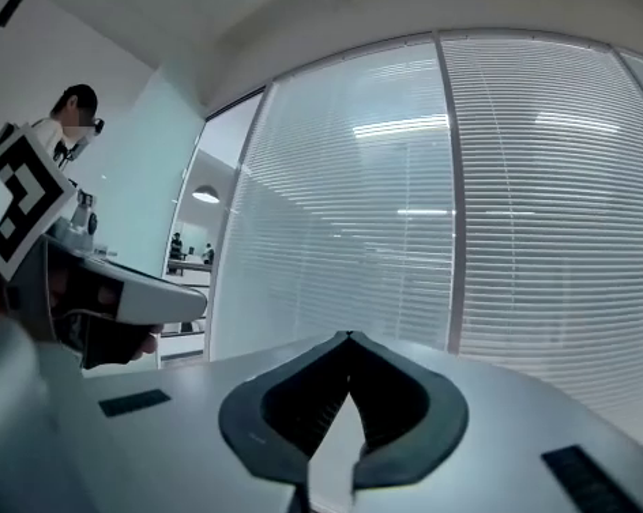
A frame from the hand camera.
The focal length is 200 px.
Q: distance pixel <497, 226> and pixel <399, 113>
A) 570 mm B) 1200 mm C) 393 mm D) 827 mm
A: A
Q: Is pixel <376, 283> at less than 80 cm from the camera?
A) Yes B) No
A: A
